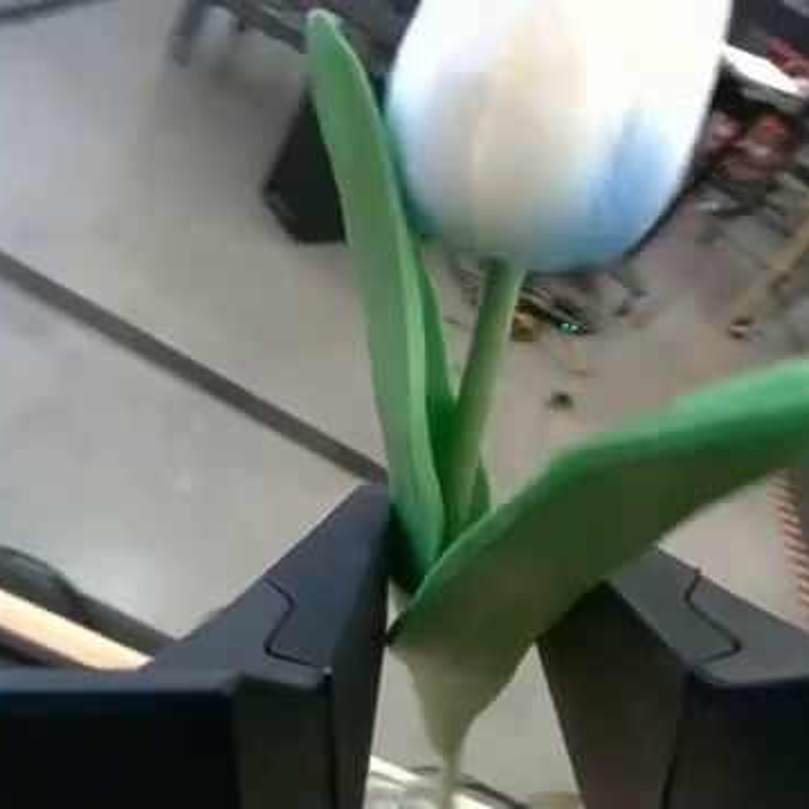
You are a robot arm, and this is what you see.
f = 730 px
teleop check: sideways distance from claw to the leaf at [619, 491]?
right by 0.9 centimeters
